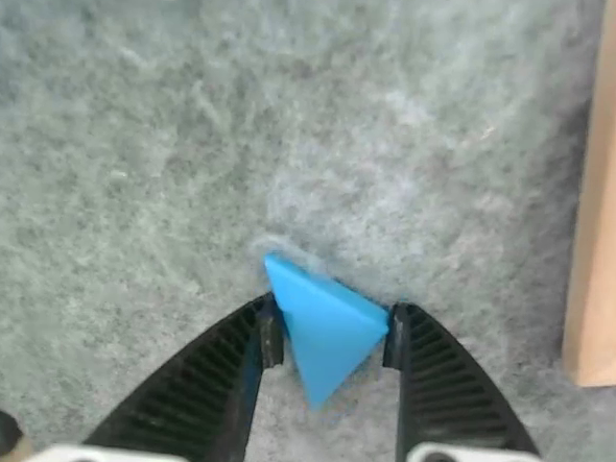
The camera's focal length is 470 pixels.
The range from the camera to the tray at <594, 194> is 9 centimeters.
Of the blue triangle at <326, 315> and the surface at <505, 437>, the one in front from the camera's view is the surface at <505, 437>.
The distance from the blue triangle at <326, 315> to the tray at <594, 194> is 6 centimeters.
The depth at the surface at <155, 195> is 11 centimeters.
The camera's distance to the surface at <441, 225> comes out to 11 centimeters.
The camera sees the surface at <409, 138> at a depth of 10 centimeters.
